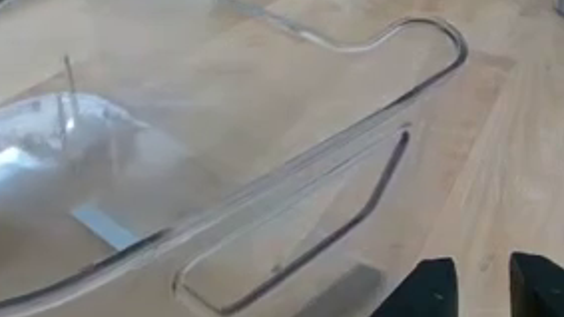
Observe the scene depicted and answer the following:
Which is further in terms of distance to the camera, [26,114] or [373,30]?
[373,30]

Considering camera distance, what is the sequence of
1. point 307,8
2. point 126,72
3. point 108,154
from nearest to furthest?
point 108,154, point 126,72, point 307,8

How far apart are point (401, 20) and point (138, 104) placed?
0.724ft

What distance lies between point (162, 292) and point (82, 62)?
8.23 inches

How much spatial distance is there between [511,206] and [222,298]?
0.147 metres

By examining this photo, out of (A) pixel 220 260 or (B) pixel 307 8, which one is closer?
(A) pixel 220 260

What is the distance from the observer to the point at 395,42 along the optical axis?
0.467m

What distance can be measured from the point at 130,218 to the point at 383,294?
117 mm

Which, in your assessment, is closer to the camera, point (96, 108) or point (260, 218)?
point (260, 218)

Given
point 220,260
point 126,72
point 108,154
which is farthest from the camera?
point 126,72

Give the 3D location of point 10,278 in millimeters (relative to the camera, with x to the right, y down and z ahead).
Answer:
(-102, 46, 274)

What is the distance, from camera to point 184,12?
49.7 cm

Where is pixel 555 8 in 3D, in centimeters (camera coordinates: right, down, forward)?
(24.3, -13.4, 54.1)

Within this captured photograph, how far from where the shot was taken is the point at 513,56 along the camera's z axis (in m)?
0.454

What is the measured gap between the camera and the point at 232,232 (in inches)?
11.43

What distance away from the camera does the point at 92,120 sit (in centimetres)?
37.2

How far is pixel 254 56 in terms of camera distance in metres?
0.441

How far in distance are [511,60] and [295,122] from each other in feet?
0.592

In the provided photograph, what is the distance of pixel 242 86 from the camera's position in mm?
406

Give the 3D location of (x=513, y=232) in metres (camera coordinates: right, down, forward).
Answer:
(0.110, 0.035, 0.293)

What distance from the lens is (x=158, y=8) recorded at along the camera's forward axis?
0.502 meters

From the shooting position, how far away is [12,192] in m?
0.320

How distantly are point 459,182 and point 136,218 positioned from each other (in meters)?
0.156
